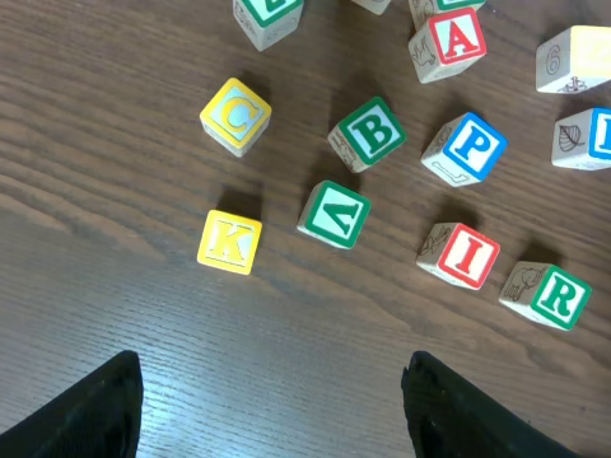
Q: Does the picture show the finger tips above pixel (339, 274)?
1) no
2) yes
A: 1
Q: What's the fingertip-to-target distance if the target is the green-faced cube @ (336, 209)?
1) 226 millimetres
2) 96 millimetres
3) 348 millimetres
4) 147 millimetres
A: 4
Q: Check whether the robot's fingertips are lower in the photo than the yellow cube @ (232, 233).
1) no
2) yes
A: 2
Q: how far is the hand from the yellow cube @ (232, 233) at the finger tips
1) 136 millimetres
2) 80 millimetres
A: 1
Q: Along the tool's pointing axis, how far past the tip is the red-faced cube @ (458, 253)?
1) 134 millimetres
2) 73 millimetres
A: 1
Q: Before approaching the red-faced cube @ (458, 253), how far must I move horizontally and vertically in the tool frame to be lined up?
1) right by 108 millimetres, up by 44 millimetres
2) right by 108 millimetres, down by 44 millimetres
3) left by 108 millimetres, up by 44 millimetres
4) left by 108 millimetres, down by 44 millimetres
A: 2
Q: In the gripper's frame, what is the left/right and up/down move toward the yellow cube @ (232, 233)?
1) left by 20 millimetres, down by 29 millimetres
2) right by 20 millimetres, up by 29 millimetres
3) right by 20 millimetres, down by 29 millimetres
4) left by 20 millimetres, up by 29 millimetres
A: 1
